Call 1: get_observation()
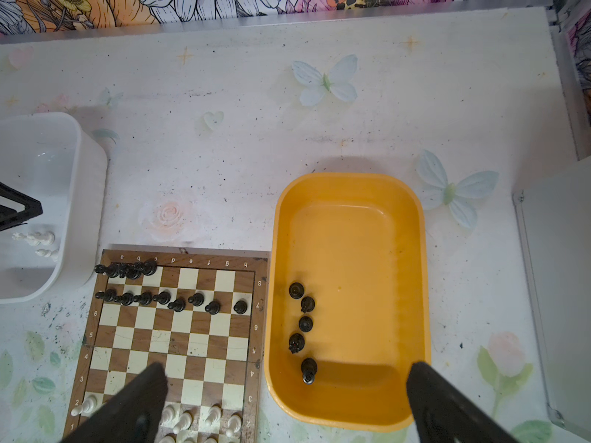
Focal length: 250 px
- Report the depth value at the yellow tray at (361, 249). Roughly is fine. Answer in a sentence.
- From the lens, the yellow tray at (361, 249) is about 330 mm away.
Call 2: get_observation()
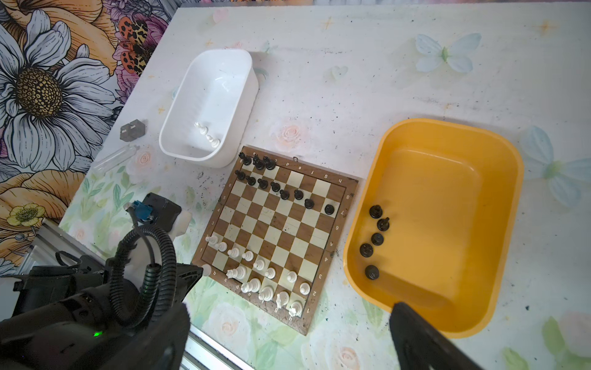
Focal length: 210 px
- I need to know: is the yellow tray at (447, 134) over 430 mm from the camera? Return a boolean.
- false
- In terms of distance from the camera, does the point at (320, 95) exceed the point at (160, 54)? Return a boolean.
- false
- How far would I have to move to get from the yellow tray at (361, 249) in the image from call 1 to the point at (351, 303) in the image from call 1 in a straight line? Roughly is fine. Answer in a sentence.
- In the real scene, the yellow tray at (361, 249) in the image from call 1 and the point at (351, 303) in the image from call 1 are separated by 67 mm, point to point.
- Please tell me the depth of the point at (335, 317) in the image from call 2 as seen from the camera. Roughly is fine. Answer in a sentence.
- Along the camera's viewing axis, the point at (335, 317) in the image from call 2 is 315 mm out.
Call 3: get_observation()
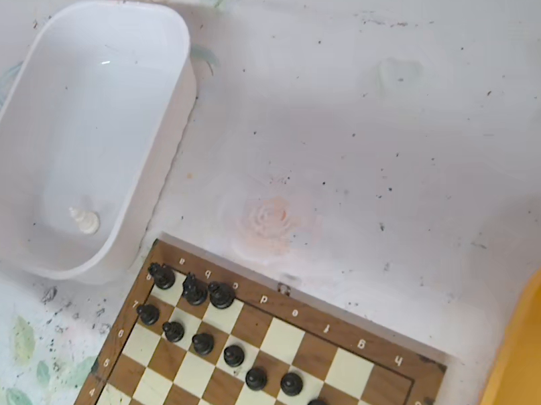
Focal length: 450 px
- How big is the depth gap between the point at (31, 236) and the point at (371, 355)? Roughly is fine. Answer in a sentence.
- The depth gap between the point at (371, 355) and the farther point at (31, 236) is 91 mm.
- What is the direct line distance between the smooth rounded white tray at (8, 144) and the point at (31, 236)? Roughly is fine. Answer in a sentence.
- Between the smooth rounded white tray at (8, 144) and the point at (31, 236), the distance is 84 mm.
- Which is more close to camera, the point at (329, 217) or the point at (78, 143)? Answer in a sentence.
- Of the point at (329, 217) and the point at (78, 143), nearest the camera position is the point at (329, 217).
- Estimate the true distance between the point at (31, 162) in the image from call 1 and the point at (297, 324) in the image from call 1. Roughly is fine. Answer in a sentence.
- The vector from the point at (31, 162) in the image from call 1 to the point at (297, 324) in the image from call 1 has a length of 490 mm.
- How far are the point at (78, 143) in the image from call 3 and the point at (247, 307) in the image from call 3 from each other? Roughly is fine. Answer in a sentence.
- In the real scene, the point at (78, 143) in the image from call 3 and the point at (247, 307) in the image from call 3 are separated by 247 mm, point to point.
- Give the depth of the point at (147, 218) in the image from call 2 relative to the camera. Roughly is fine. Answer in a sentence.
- Looking through the camera, the point at (147, 218) in the image from call 2 is about 207 mm away.
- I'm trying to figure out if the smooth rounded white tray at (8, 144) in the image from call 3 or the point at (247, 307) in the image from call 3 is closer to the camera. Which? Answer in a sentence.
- When the smooth rounded white tray at (8, 144) in the image from call 3 and the point at (247, 307) in the image from call 3 are compared by distance to the camera, the closer is the point at (247, 307) in the image from call 3.
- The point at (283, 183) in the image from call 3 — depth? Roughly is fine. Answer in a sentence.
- Looking through the camera, the point at (283, 183) in the image from call 3 is about 403 mm away.
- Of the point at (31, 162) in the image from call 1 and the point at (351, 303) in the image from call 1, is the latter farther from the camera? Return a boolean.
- false
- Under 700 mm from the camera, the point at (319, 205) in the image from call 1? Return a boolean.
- true
